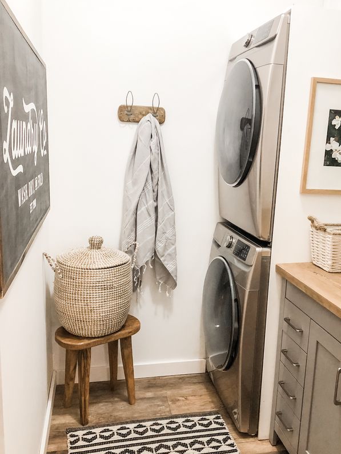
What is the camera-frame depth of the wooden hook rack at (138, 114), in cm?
239.6
